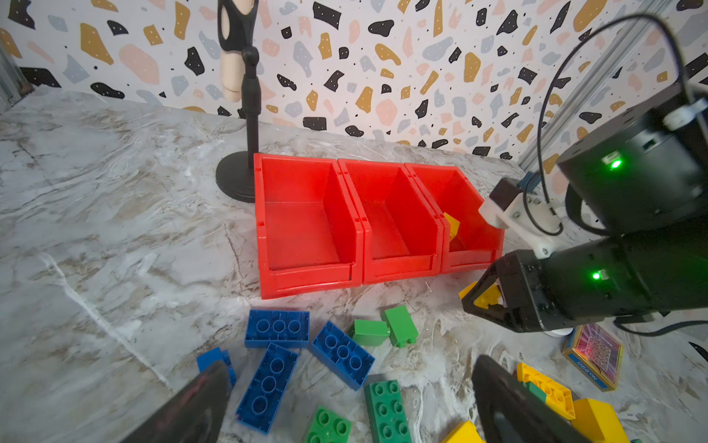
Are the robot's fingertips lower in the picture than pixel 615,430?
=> No.
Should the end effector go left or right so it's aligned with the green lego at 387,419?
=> Right.
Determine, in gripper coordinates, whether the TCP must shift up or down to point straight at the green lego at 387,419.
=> Move the gripper down.
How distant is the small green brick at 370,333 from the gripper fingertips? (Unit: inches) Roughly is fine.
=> 7 inches.
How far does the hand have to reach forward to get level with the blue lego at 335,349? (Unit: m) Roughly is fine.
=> 0.12 metres.
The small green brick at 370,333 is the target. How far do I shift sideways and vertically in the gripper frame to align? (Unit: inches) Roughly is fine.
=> Right 1 inch, down 5 inches.
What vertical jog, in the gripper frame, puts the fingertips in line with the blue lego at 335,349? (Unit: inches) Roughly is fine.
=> Go 5 inches down.
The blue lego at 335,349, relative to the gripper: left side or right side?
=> Left.
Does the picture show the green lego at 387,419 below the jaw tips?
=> Yes.
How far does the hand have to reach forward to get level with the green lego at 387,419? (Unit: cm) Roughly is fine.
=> 8 centimetres.
